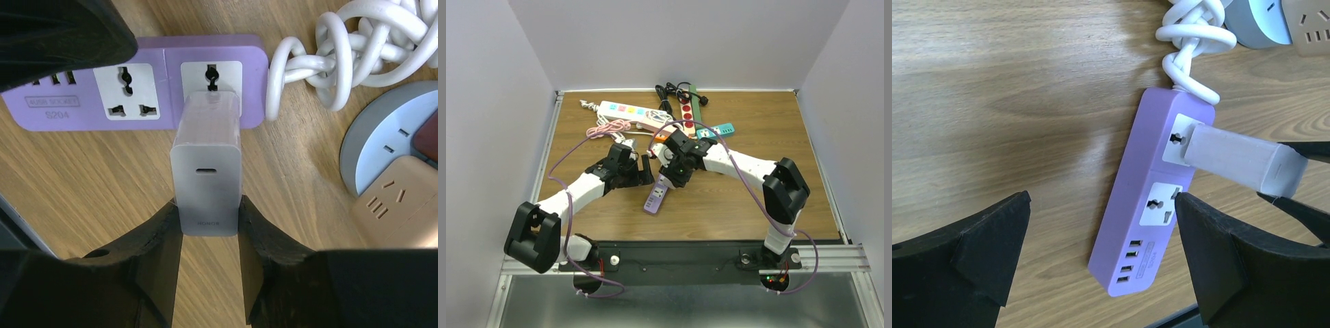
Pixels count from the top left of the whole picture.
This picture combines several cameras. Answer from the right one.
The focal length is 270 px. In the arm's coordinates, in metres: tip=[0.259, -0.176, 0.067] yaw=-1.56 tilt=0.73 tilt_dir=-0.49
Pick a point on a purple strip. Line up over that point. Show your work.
Purple strip: pixel (1142, 171)
Going straight down, the gripper lands at: (1075, 171)
Offset right in the picture ≈ 0.040 m
Offset up in the picture ≈ 0.004 m
Picture right, in the arm's axes = (cos(yaw), sin(yaw)) = (cos(-1.56), sin(-1.56)) = (0.011, -1.000)
Picture up, in the arm's axes = (-sin(yaw), cos(yaw)) = (1.000, 0.011)
Move = offset right × picture right + offset up × picture up = 0.040 × (0.011, -1.000) + 0.004 × (1.000, 0.011) = (0.004, -0.040) m
Goal = tip + move = (0.259, -0.176) + (0.004, -0.040) = (0.263, -0.216) m
Distance to move = √(0.004² + (-0.040)²) = 0.040 m
Lined up before the move (within 0.02 m)? 0.040 ≥ 0.02, so no
